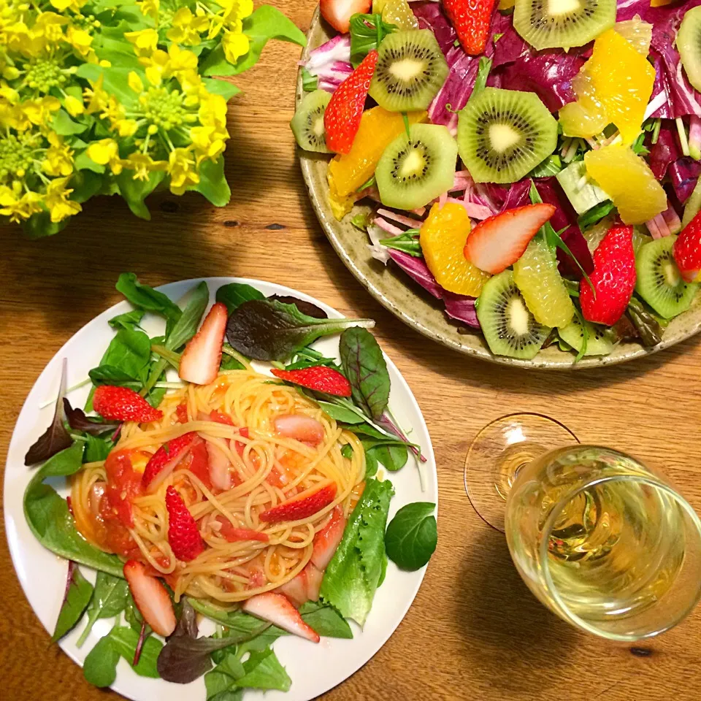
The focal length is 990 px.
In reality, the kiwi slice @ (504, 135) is 4 cm wide.
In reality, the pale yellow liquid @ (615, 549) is 6 cm wide.
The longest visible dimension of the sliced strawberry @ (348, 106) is 5 cm.
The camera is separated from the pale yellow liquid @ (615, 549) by 43 cm.
